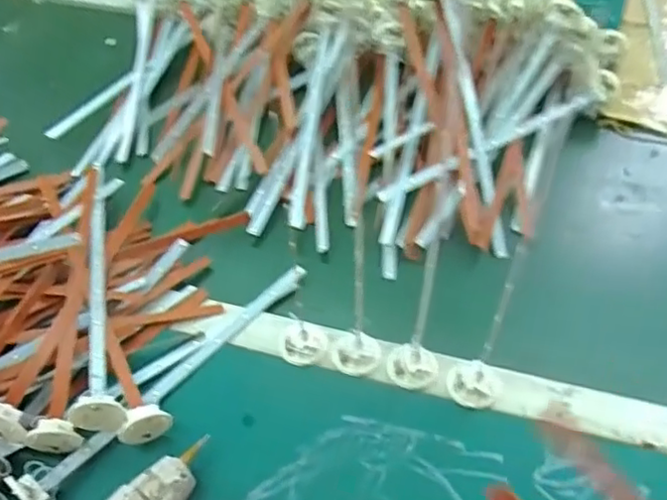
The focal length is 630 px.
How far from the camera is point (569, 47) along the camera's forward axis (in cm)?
70.1

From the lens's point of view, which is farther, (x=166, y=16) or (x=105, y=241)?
(x=166, y=16)

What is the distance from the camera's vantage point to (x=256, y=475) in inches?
17.32

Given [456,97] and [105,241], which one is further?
[456,97]

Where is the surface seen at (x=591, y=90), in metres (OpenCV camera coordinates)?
(0.265, -0.157, 0.715)

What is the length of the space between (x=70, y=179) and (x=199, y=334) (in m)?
0.255

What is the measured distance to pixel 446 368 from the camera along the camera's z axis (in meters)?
0.496

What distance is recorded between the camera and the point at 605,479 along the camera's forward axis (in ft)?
1.463

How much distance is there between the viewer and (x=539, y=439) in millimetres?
466

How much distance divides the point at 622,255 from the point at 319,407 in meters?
0.358

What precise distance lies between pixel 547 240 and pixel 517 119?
5.00 inches

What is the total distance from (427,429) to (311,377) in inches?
3.96

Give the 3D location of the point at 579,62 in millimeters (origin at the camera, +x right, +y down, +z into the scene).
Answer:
(249, -182, 710)

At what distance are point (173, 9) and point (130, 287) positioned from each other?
42.0cm

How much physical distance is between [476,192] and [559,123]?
15.9 cm

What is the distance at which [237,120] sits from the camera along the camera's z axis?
72.0 cm

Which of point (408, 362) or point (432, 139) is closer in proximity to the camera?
point (408, 362)

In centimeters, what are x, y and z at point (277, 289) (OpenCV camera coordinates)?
(-5.1, 3.8, 56.0)

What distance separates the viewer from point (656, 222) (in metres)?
0.637

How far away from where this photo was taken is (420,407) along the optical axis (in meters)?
0.478

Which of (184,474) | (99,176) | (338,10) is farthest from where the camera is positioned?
(338,10)

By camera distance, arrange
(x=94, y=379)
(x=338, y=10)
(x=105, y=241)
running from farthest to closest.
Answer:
(x=338, y=10)
(x=105, y=241)
(x=94, y=379)

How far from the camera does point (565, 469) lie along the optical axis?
17.68 inches
